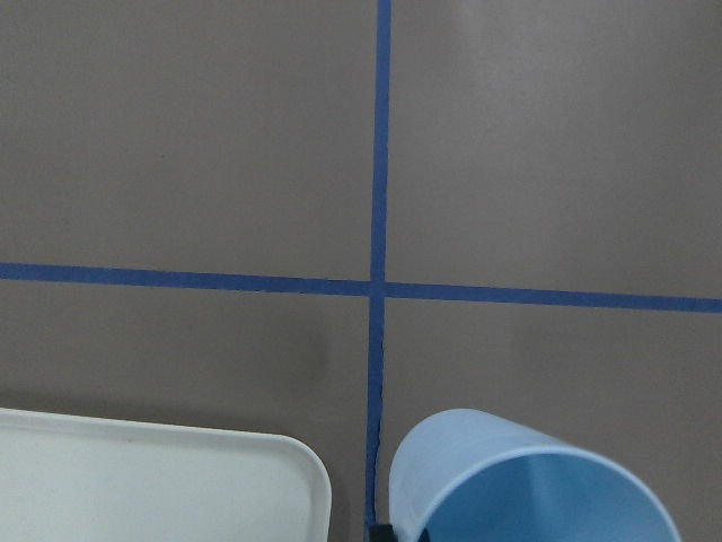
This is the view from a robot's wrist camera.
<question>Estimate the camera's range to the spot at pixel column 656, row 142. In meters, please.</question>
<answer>0.391 meters.</answer>
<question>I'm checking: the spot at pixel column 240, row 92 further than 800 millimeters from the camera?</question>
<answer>Nope.</answer>
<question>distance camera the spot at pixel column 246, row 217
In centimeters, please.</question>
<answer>33.9 centimeters.</answer>
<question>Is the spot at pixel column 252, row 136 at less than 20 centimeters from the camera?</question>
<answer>Nope.</answer>
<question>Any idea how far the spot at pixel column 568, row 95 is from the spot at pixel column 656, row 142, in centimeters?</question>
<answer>7.5 centimeters.</answer>
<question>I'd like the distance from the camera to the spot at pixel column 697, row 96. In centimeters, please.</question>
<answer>40.5 centimeters.</answer>
